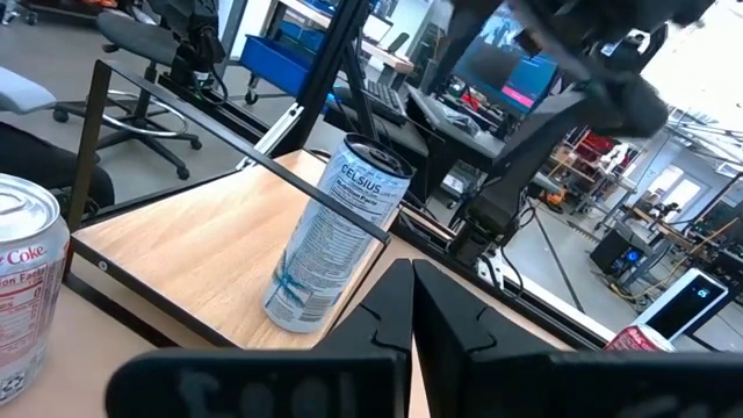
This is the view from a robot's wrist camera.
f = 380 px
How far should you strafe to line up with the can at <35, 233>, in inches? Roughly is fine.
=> left: 7 in
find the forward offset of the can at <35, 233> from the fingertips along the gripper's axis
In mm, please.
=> 76 mm
